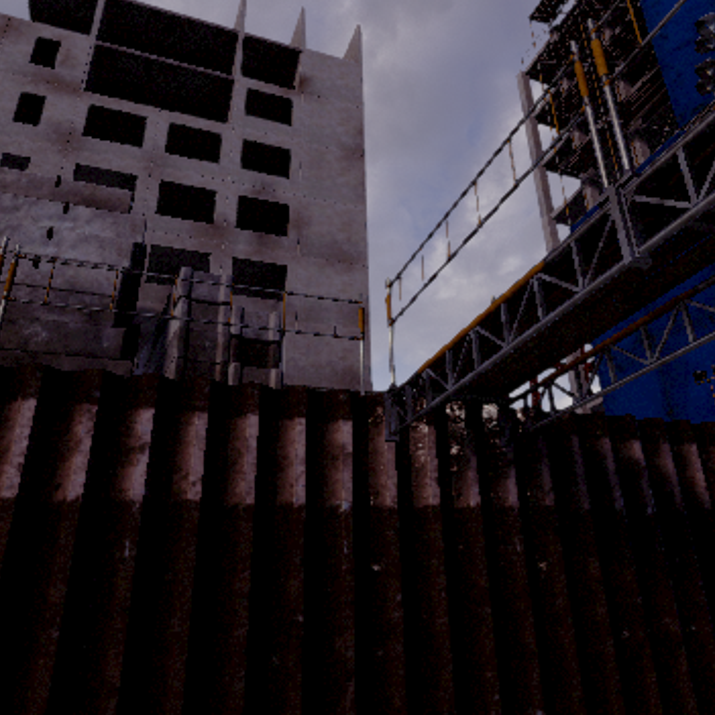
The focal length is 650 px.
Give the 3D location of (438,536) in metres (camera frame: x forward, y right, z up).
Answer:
(7.05, 0.90, -1.88)

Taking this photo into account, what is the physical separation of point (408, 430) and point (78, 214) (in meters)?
4.59

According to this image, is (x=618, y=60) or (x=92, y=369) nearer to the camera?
(x=92, y=369)

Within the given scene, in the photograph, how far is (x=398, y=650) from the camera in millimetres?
6506

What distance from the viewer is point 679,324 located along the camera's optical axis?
25166mm

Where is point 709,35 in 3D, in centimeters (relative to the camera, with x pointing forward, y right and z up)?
(1561, 925, 844)

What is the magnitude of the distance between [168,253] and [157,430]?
30317mm

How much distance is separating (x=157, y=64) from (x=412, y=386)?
124 feet

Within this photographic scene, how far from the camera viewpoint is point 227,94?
40.4 metres

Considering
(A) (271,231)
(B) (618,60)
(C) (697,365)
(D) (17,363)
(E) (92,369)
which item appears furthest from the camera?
(A) (271,231)

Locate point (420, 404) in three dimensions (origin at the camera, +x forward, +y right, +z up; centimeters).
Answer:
(761, 77, -52)

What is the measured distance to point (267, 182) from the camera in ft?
122

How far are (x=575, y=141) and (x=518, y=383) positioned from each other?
33.1m

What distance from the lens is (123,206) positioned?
8734 millimetres

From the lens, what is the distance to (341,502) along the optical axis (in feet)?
22.5

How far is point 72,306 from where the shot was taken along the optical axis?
23.4 ft

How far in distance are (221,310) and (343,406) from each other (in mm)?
1907

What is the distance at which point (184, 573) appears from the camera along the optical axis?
6.17 meters

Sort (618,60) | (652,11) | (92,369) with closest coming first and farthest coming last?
(92,369) → (652,11) → (618,60)

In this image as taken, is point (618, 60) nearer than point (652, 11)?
No

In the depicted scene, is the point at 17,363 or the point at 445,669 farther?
the point at 17,363

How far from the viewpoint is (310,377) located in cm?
3355

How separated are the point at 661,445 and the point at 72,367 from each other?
7269mm
